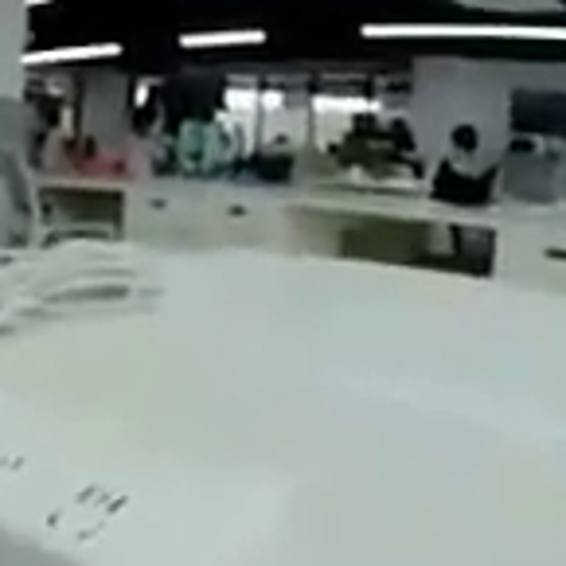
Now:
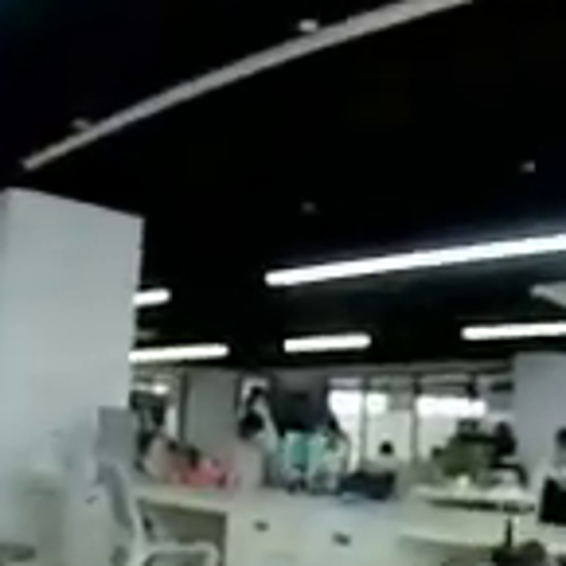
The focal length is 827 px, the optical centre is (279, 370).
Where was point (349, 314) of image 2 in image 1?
[245, 9]
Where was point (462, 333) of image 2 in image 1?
[361, 31]
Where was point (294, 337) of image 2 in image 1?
[190, 33]
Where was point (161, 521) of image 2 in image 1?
[59, 204]
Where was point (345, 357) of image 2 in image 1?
[241, 53]
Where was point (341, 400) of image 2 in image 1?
[237, 96]
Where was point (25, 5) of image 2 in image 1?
out of view
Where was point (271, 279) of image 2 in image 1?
out of view
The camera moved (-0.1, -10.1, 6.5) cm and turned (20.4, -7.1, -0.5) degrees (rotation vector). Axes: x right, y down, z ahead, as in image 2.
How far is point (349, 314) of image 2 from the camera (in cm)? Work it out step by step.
Match in image 1: (245, 9)
Lens distortion: too large to triangulate
Depth: about 564.8 cm
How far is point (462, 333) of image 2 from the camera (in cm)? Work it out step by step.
Match in image 1: (361, 31)
Lens distortion: too large to triangulate
Depth: about 550.2 cm
